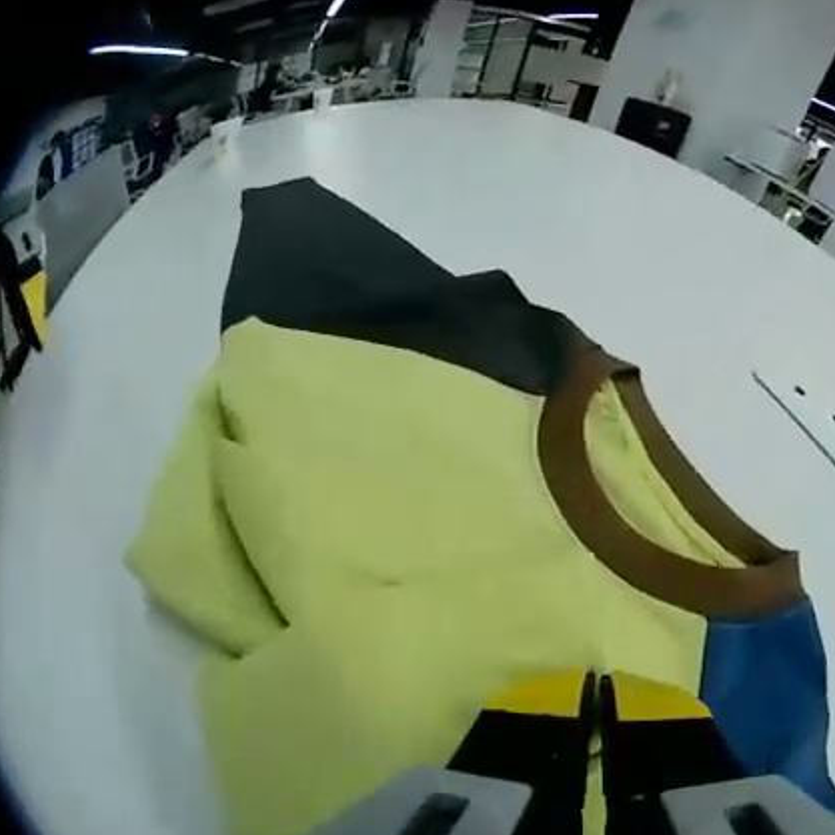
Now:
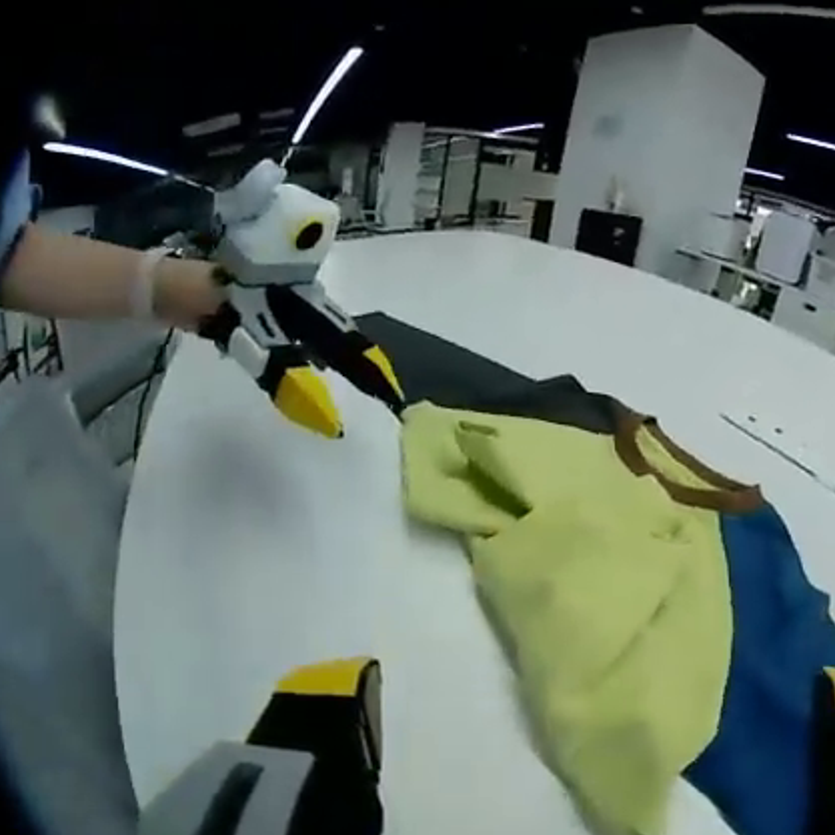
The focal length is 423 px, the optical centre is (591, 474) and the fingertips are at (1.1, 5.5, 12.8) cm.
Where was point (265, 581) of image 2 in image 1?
out of view
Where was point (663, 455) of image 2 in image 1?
[636, 460]
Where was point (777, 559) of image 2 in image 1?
[793, 726]
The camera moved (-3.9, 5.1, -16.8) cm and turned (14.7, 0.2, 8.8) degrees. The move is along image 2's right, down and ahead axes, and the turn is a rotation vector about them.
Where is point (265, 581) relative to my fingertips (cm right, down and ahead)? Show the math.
Same point in image 1: out of view, so can't triangulate
Depth ≈ 18.1 cm
Right of the camera ≈ -18.4 cm
Down from the camera ≈ 6.0 cm
Offset = (right, down, depth) − fingertips = (-18.4, 6.0, 18.1) − (1.1, 5.5, 12.8) = (-19.5, 0.5, 5.3) cm
Would closing now pinch that exact spot? no
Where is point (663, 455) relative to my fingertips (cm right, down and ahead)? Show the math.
Same point in image 1: (636, 460)
Lens distortion: small
Corrected for the turn = (636, 460) rotated by (-14.7, -0.2, -8.8) degrees = (641, 563)
Parallax in y = 563 − 455 = 108 px
Pixels from centre = 563 − 474 = 89 px
Depth = (focal length × move down − pixels from centre × move ahead) ÷ parallax = (423 × 5.1 − 89 × (-16.8)) ÷ 108 = (2157.3 − (-1495.2)) ÷ 108 = 3652.5 ÷ 108 = 33.8 cm
Right of the camera ≈ 5.9 cm
Down from the camera ≈ -1.6 cm
Offset = (right, down, depth) − fingertips = (5.9, -1.6, 33.8) − (1.1, 5.5, 12.8) = (4.8, -7.1, 21.0) cm
Would closing now pinch that exact spot? no
